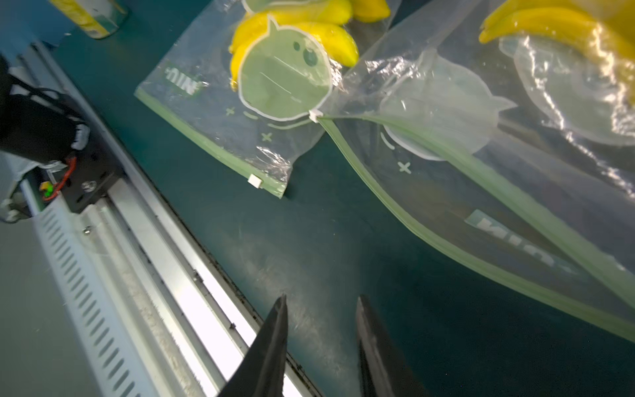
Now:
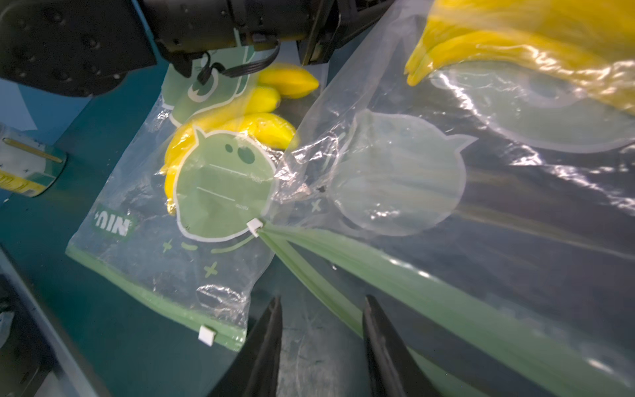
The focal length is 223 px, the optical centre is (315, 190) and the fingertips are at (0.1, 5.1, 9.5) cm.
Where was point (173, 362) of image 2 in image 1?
[223, 194]
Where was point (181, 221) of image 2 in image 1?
[243, 96]
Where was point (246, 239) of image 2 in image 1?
[296, 124]
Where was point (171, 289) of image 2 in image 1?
[230, 143]
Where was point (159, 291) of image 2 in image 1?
[220, 142]
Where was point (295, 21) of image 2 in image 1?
out of view
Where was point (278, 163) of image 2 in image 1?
[334, 74]
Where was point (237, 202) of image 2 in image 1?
[293, 95]
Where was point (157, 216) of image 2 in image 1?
[221, 86]
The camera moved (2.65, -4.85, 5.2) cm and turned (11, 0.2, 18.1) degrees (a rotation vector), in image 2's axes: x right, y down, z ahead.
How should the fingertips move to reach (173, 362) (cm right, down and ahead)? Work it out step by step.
In image 1: (223, 194)
Lens distortion: small, but non-square pixels can throw off triangulation
Estimated depth ≈ 18.2 cm
Right of the camera ≈ -11.6 cm
Down from the camera ≈ 13.2 cm
From the fingertips = (right, down, depth) - fingertips = (-11.6, 13.2, 18.2) - (0.1, 5.1, 9.5) = (-11.7, 8.1, 8.7) cm
Between the fingers? no
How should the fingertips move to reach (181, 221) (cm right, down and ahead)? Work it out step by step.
In image 1: (243, 96)
Lens distortion: small, but non-square pixels can throw off triangulation
Estimated depth ≈ 21.0 cm
Right of the camera ≈ -12.7 cm
Down from the camera ≈ 2.7 cm
From the fingertips = (right, down, depth) - fingertips = (-12.7, 2.7, 21.0) - (0.1, 5.1, 9.5) = (-12.8, -2.4, 11.5) cm
Between the fingers? no
